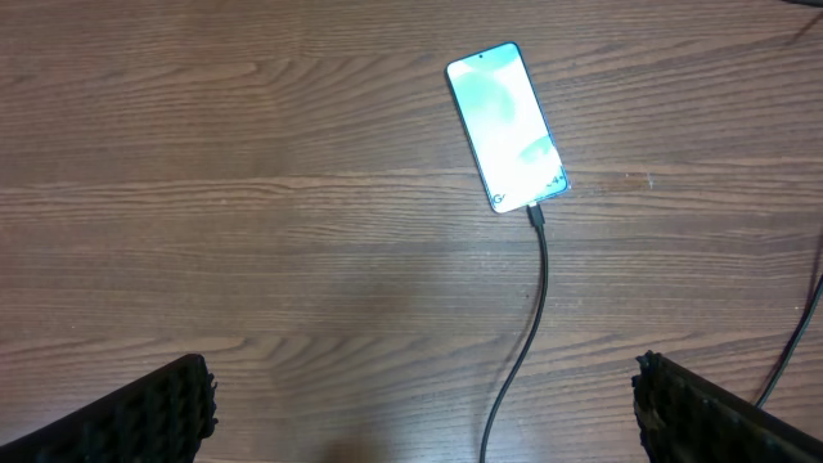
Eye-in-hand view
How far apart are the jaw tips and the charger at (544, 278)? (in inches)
The straight-line distance between the gripper tips and the charger at (544, 278) is 12.8 inches.
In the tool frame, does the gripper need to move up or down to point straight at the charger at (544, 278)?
For pointing at the charger at (544, 278), the required vertical shift in gripper coordinates is down.
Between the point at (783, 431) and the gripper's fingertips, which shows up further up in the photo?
The gripper's fingertips are further up in the photo.
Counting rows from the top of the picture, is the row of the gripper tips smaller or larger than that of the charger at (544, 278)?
The row number is larger for the gripper tips.
